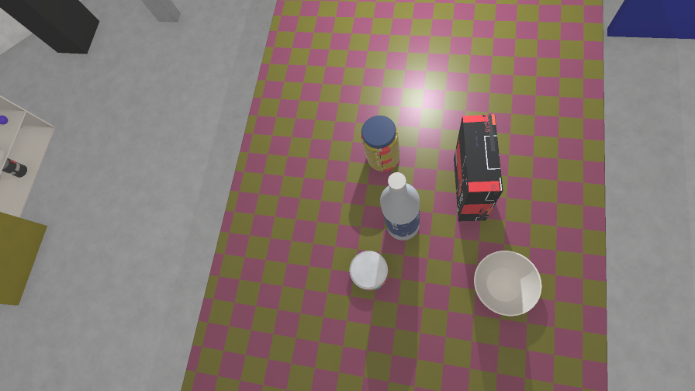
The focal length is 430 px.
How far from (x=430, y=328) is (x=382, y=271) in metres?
0.157

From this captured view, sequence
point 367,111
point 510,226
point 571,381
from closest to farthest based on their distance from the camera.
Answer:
point 571,381 → point 510,226 → point 367,111

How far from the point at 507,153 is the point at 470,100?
0.539 feet

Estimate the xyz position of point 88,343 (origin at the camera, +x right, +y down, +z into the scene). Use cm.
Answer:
(-110.5, 62.9, 184.3)

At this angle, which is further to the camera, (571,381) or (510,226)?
(510,226)

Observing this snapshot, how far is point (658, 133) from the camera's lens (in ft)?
5.717

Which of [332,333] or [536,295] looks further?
[332,333]

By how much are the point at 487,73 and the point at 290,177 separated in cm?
56.2

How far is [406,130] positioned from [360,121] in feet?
0.399

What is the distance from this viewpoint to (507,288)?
92.6 centimetres

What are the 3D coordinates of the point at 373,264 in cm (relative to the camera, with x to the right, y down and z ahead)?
(5.7, 15.3, 95.4)

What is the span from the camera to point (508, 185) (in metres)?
0.997

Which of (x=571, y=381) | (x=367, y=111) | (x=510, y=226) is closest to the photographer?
(x=571, y=381)

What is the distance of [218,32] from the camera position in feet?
7.385

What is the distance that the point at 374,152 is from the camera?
0.945 m

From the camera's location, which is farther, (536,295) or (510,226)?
(510,226)

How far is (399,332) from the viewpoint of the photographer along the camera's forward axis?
936 millimetres

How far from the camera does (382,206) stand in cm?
83.0

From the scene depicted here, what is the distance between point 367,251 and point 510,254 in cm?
30.5

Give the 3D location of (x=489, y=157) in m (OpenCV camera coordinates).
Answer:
(0.263, -0.070, 0.801)

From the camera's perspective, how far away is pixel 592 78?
1.045 meters

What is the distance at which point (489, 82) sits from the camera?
108.4 centimetres

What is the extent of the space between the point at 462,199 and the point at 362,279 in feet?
0.903
